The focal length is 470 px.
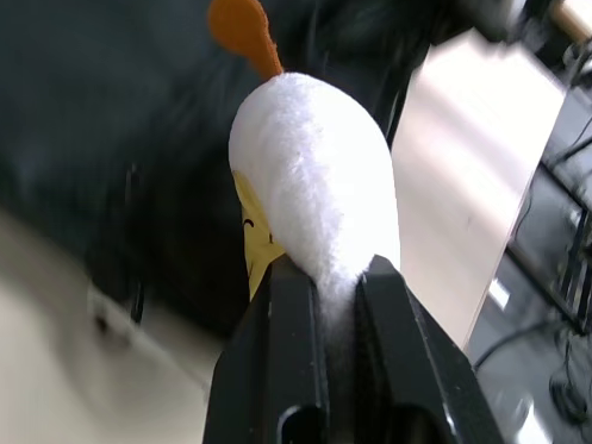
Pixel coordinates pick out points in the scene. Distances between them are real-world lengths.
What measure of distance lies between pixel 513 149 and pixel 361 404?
39.2 centimetres

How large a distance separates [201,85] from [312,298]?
0.182 metres

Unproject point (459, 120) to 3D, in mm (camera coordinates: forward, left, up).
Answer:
(385, -132, 82)

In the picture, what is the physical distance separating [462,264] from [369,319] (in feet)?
0.717

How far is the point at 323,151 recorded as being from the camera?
8.6cm

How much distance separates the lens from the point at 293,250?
0.077 m

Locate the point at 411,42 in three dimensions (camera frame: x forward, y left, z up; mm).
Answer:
(263, -64, 100)

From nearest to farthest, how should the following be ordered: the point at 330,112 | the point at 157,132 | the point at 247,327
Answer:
the point at 247,327 → the point at 330,112 → the point at 157,132

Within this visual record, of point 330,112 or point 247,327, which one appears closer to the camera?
point 247,327

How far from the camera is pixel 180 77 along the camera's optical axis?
222 mm

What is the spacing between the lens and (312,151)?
86 mm

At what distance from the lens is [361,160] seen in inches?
3.52

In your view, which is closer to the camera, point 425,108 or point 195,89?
point 195,89

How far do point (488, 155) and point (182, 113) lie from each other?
0.853 ft

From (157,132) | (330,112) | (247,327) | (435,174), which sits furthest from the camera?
(435,174)

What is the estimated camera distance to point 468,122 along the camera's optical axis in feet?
1.298

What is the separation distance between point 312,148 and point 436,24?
0.210m

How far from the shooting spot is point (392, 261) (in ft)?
0.278

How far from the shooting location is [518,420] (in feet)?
1.431

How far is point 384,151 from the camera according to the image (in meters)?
0.099

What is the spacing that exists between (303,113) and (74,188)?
0.108 m

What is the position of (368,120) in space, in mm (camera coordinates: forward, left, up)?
(102, -16, 22)

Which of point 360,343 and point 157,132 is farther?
point 157,132
